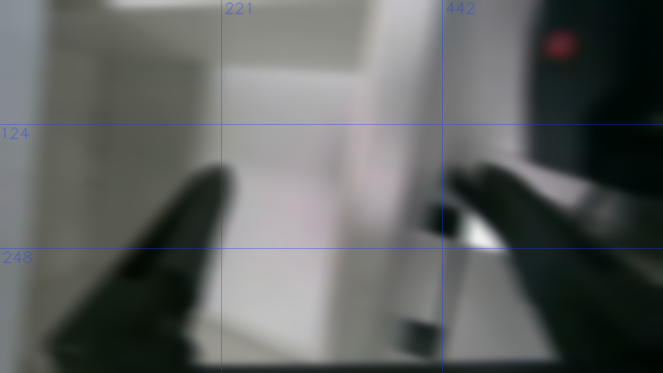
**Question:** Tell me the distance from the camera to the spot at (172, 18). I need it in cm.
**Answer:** 23 centimetres.

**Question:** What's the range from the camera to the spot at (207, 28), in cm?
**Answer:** 24 centimetres.

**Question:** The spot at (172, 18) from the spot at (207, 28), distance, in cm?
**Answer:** 2 centimetres.

